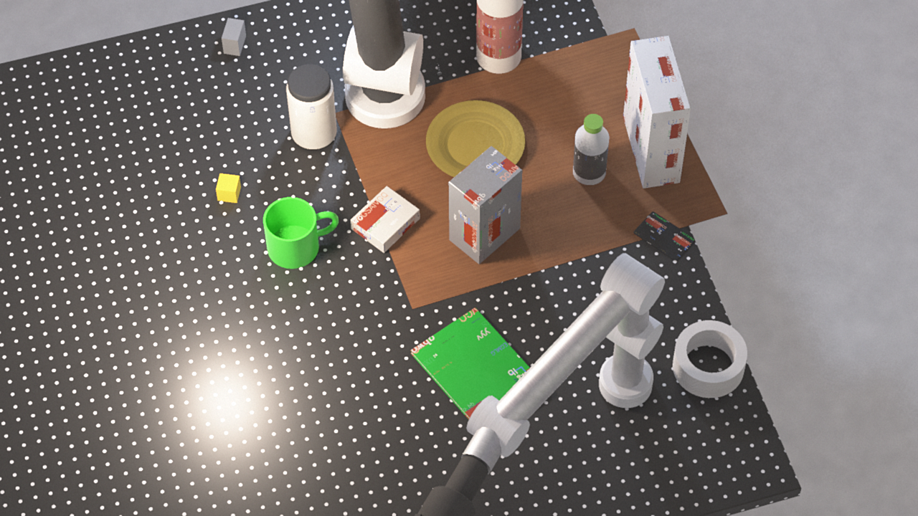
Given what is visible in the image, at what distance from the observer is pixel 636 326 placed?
3.205 meters

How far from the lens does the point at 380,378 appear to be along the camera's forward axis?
341.9cm

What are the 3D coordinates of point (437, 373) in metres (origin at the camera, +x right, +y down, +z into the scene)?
(-0.034, 0.177, 3.414)

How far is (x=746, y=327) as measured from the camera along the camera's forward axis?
4393mm

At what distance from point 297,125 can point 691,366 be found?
760 millimetres

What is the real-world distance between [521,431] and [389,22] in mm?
694

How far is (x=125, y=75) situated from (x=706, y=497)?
1.221 m

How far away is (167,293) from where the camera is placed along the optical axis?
3503 millimetres

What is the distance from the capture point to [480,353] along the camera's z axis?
3.432 meters

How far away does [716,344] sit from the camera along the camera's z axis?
344.2cm

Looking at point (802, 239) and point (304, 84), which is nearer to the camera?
point (304, 84)

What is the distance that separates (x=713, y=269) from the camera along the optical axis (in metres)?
4.466

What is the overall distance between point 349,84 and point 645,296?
804 mm

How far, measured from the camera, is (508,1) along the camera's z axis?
3.575 metres

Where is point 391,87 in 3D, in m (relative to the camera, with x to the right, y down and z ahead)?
(-0.110, -0.276, 3.594)

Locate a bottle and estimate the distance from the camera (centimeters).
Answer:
(591, 151), 353.1 centimeters

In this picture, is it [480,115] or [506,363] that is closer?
[506,363]
